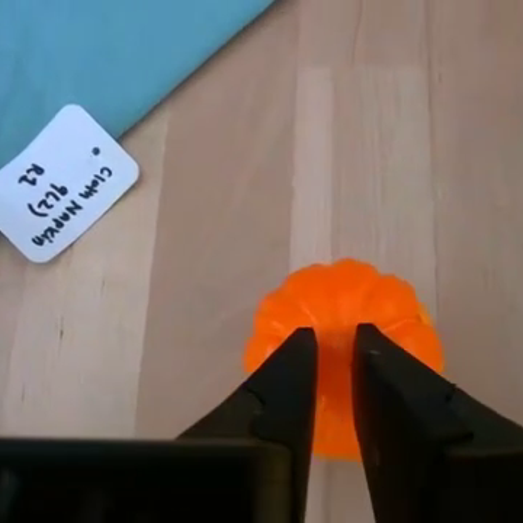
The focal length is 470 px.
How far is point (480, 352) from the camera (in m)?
0.14
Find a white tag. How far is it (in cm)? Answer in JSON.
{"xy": [44, 198], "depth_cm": 16.2}
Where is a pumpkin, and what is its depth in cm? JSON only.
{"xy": [334, 297], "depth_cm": 11.8}
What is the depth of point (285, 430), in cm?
6.1
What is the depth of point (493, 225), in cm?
14.9
